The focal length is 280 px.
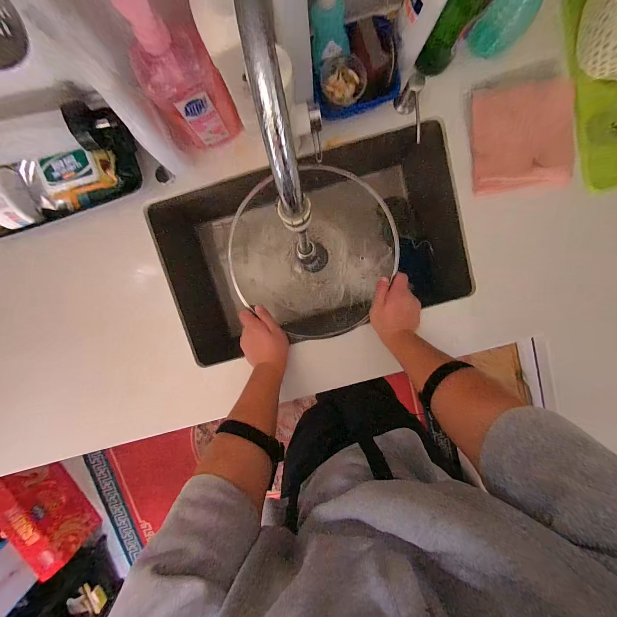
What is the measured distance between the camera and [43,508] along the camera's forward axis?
1295 mm

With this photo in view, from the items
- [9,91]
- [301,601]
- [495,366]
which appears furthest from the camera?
[495,366]

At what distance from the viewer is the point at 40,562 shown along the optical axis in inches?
49.53

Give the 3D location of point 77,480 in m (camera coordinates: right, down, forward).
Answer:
(-1.166, 0.870, 1.400)

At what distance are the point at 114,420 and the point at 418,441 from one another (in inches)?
51.87

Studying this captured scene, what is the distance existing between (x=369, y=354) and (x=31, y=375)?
1.16 metres

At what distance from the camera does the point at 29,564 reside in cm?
124.3

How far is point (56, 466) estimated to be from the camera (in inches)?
52.89

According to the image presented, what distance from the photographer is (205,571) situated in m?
0.26

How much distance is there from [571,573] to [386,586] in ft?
0.40

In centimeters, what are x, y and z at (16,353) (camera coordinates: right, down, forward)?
(-98.1, 15.2, 93.0)

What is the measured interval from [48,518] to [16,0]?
6.197 feet

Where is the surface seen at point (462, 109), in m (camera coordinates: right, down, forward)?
(0.286, -0.369, 0.514)

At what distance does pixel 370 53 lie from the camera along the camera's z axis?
44.1cm

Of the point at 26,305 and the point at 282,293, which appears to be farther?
the point at 26,305

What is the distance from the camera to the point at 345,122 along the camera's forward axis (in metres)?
0.50

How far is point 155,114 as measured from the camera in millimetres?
407

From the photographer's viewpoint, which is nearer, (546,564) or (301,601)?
(546,564)

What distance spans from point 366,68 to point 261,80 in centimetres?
38.7

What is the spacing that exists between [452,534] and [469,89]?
2.180 feet

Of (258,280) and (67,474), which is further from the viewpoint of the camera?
(67,474)

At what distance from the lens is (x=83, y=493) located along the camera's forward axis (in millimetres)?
1411

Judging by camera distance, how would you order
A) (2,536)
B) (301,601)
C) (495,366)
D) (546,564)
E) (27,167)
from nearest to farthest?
(546,564) < (301,601) < (27,167) < (495,366) < (2,536)
